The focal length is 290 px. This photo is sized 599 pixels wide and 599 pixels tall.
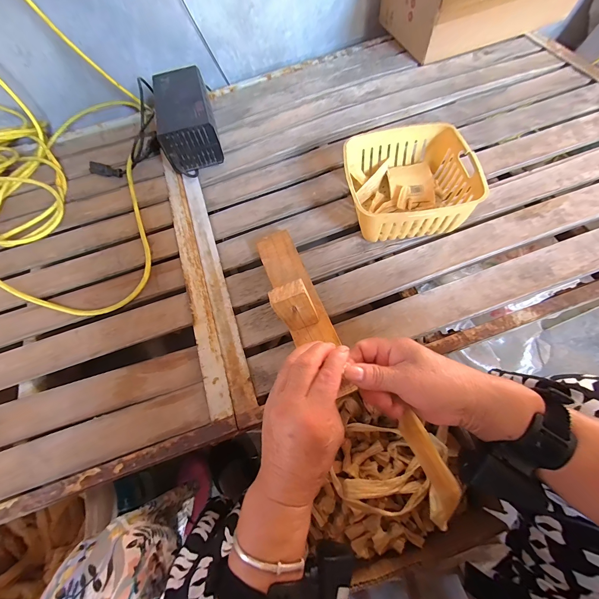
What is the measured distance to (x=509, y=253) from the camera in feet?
1.81

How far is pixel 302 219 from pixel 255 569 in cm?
46.2

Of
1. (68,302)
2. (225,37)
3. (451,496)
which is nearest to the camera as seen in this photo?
(451,496)

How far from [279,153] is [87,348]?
1.643ft

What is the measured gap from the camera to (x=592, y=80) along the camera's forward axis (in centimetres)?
58.3

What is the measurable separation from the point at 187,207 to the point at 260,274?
221mm

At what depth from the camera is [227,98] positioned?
696 mm

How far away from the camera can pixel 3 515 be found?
1.187 feet

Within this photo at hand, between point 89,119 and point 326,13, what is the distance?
0.64 meters

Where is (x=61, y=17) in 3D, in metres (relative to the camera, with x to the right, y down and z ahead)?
(-0.478, -0.567, 0.577)

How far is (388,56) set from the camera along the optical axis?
0.69 meters

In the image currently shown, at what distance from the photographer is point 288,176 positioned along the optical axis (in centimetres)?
56.4

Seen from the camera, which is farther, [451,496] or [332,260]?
[332,260]

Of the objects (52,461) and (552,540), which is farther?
(52,461)

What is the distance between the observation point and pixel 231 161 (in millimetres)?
609

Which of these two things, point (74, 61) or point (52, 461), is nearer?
point (52, 461)

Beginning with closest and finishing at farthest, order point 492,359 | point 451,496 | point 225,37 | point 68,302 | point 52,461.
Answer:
1. point 451,496
2. point 52,461
3. point 68,302
4. point 492,359
5. point 225,37

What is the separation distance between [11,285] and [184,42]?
2.114ft

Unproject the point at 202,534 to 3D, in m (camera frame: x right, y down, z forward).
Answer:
(-0.130, 0.317, 0.387)

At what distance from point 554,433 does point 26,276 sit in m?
0.77

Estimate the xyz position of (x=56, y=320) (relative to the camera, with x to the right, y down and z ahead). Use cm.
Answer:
(-40.6, 3.5, 48.0)

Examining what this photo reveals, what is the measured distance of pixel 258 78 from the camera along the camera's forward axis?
0.72 meters

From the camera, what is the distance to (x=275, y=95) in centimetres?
67.5
